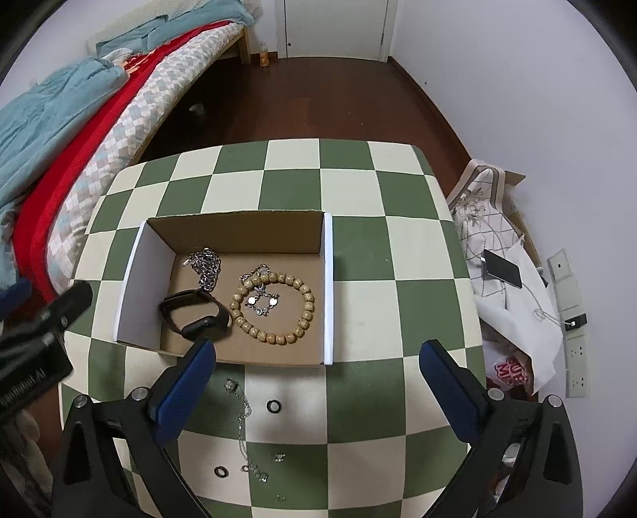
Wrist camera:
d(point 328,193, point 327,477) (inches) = 12.0
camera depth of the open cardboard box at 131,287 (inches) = 6.6
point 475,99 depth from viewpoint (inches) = 27.2
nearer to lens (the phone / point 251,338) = point 251,338
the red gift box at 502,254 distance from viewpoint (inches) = no red gift box visible
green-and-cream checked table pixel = 358,311
